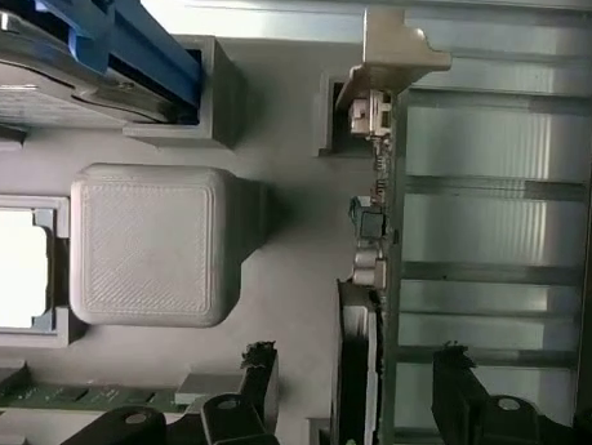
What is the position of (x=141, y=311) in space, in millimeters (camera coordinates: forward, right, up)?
(90, -27, -15)

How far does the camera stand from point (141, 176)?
0.09 m

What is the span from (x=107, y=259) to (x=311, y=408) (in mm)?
170

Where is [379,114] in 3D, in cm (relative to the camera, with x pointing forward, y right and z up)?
(14.7, 2.5, 3.2)

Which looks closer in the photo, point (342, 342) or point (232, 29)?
point (342, 342)

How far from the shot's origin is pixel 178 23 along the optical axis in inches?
9.13

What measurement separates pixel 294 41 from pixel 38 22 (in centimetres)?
15.0

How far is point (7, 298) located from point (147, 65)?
5.51 inches

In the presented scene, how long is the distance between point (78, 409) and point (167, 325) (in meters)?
0.15

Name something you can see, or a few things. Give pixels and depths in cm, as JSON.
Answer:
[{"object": "tray", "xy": [289, 232], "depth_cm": 23.1}]

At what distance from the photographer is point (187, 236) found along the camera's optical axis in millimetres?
89

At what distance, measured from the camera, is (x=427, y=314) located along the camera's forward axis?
0.23m

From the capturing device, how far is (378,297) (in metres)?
0.16

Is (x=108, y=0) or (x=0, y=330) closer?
(x=108, y=0)

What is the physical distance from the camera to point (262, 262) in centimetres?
23.2

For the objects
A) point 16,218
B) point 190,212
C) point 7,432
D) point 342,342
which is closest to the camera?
point 190,212

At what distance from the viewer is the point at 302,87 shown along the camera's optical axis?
22.7 cm

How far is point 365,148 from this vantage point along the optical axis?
0.710ft
